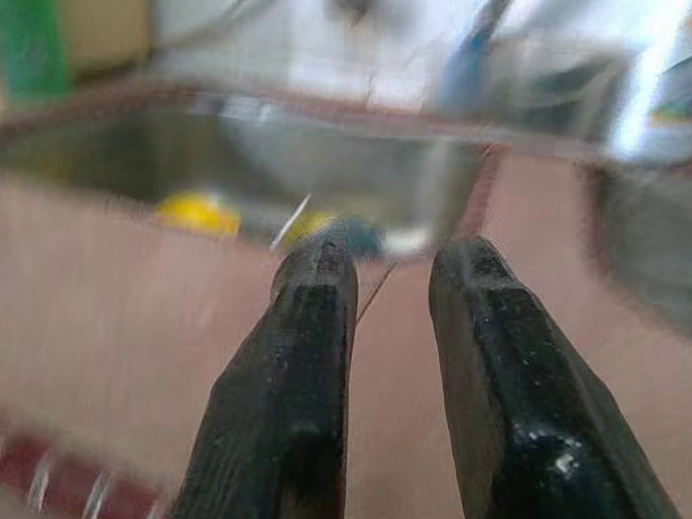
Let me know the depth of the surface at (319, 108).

607 mm

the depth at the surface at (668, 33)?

441 mm

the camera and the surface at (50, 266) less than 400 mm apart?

yep

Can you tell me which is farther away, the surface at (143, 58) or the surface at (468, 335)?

the surface at (143, 58)

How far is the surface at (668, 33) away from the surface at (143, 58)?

609 mm

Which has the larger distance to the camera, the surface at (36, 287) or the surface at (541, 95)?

the surface at (541, 95)

